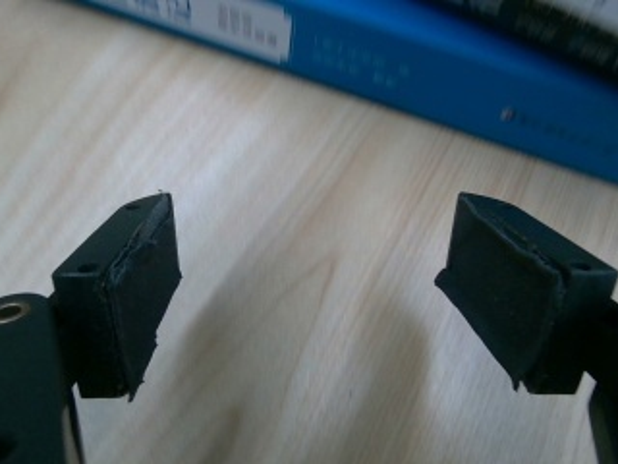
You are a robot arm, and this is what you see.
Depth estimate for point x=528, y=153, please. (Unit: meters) 0.145 meters
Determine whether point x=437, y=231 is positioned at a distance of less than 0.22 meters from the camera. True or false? True
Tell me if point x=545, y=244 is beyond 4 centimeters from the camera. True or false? True
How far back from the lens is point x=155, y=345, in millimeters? 81 millimeters
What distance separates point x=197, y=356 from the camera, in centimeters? 10.6 centimeters
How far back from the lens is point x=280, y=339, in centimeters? 11.1 centimeters
